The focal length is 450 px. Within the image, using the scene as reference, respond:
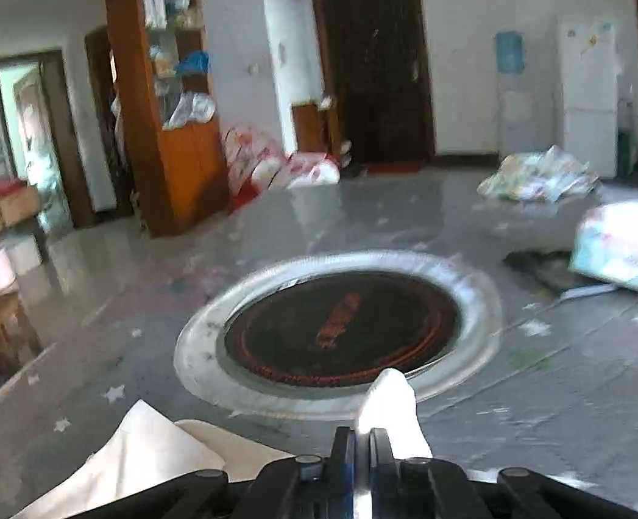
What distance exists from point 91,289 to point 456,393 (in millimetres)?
2862

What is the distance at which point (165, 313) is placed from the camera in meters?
0.510

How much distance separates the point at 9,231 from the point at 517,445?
13.834 ft

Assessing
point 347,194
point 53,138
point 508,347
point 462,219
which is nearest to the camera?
point 508,347

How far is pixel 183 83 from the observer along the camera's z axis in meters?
3.594

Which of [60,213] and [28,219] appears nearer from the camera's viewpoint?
[28,219]

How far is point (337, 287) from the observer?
500 mm

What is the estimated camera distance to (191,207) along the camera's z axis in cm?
351.5

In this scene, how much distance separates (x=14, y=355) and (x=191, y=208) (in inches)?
80.67

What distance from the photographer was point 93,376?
40.1 cm

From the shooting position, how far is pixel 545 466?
0.219 metres

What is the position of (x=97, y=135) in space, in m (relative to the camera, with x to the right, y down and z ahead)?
(-2.288, -1.345, 4.197)

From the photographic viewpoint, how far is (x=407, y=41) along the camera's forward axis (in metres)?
3.965

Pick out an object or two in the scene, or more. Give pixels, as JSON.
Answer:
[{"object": "white garment", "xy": [393, 411]}]

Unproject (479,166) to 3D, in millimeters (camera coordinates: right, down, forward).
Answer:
(1483, -916, 4044)

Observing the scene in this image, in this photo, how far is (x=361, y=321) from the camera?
1.391 ft

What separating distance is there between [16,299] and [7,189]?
2.323 metres

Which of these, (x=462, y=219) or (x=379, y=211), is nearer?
(x=462, y=219)
